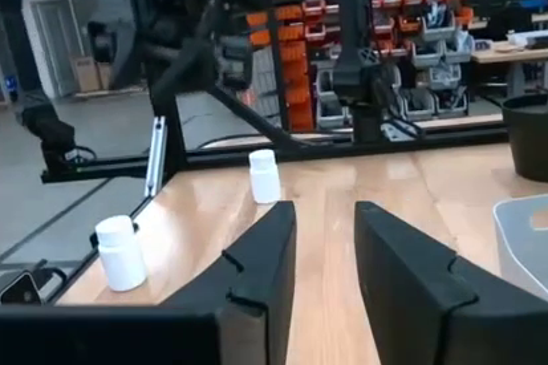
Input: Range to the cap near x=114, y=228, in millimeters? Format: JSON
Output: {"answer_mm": 433}
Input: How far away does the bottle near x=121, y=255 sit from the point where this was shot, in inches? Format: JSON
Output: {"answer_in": 17.1}
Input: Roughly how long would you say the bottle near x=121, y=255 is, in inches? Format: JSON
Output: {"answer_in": 3.1}
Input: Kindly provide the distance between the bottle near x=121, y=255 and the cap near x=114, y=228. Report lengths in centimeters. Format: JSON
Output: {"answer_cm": 2.8}
